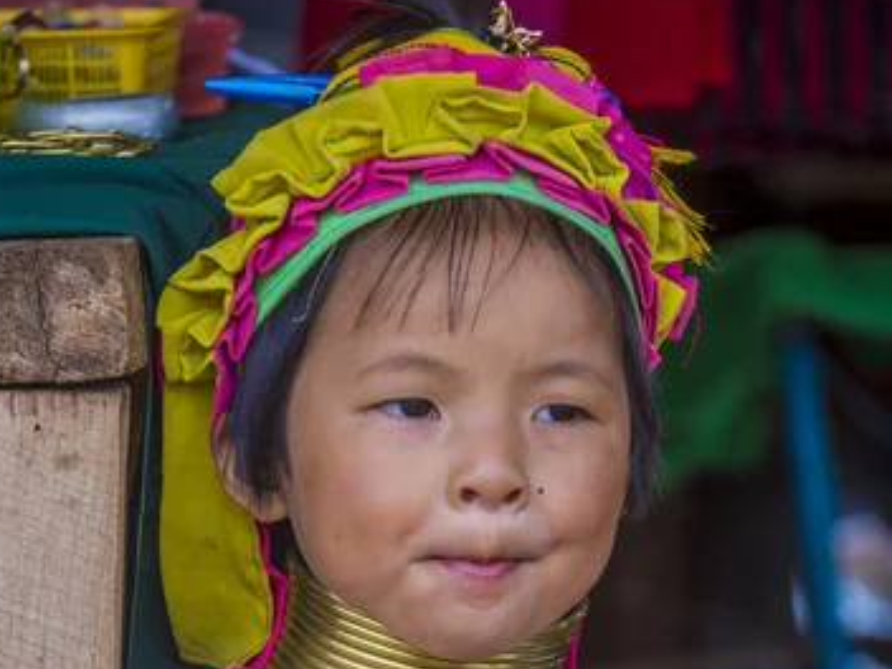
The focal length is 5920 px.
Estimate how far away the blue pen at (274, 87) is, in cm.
223.6
